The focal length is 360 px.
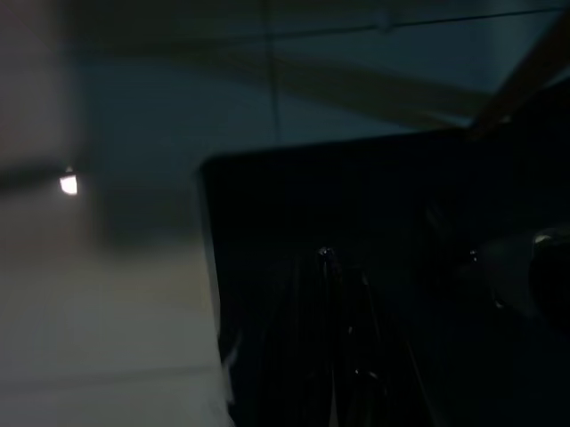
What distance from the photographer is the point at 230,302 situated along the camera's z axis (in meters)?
0.680

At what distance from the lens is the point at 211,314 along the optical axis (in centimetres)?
68.1

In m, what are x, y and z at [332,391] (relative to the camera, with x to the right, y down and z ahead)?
(0.008, 0.035, 0.069)

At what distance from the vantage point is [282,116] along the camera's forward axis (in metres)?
0.672

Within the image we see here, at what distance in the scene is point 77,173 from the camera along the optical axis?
2.244 feet

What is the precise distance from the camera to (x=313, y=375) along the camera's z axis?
0.070 meters

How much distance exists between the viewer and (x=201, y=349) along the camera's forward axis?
2.245ft

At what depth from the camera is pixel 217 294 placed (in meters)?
0.679

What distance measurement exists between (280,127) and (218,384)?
0.502 m

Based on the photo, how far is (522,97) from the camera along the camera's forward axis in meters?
0.485

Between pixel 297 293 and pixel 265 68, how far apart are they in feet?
2.134

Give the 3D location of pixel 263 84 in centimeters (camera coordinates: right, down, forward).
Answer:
(-4.8, -23.5, 67.2)

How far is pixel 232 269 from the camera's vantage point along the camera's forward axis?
0.677 meters

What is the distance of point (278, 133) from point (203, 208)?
0.642 feet

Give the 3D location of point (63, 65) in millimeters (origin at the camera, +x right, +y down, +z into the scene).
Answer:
(-457, -297, 730)

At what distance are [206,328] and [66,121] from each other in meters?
0.489

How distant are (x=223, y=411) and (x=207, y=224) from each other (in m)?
0.362
